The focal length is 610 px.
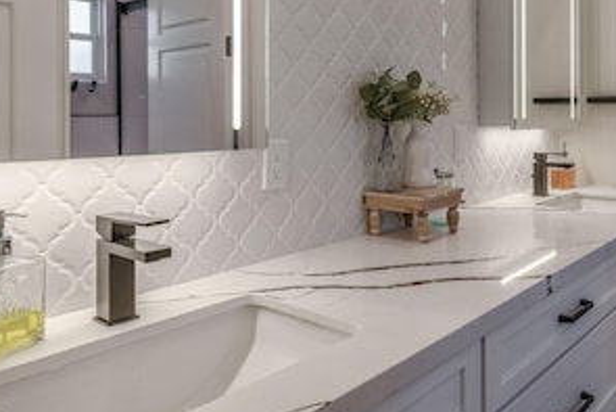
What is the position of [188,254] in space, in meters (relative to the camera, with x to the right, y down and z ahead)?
(-0.22, 0.09, 1.28)

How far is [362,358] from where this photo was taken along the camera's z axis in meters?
0.85

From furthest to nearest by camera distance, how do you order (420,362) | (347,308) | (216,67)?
(216,67), (347,308), (420,362)

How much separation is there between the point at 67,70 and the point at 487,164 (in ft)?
4.94

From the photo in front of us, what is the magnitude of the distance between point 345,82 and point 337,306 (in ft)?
2.23

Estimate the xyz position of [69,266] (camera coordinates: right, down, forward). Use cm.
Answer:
(-38, 9, 113)

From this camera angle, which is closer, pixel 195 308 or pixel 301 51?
pixel 195 308

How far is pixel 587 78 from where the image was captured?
2.44m

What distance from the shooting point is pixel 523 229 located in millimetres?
1624

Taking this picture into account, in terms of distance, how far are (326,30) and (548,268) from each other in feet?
2.53

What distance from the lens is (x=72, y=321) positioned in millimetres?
1086

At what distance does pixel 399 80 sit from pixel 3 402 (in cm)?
119

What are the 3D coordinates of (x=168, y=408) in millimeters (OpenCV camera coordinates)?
(-208, 311, 1063)

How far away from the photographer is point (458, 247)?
145 centimetres

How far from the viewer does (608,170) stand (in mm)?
2424

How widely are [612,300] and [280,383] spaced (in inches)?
42.1

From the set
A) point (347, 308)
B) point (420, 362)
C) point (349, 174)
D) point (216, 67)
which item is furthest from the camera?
point (349, 174)

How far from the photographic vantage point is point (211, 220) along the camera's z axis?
1.32m

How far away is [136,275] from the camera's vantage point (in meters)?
1.18

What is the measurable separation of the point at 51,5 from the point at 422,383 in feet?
2.69

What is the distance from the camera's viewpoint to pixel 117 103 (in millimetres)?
1131

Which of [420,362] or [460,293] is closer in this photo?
[420,362]

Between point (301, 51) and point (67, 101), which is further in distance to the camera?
point (301, 51)
